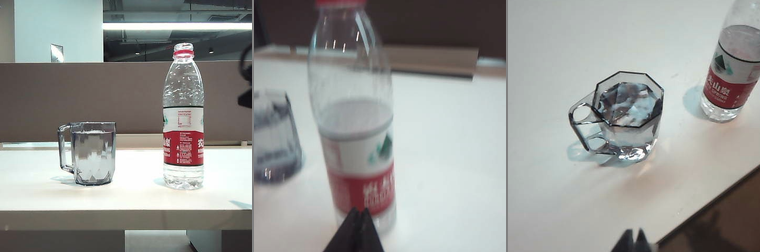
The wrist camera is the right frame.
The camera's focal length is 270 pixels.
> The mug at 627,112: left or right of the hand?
left
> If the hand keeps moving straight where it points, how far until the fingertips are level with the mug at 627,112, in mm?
219
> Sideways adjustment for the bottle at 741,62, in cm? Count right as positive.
+9.9
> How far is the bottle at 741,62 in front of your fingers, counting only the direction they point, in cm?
24.3
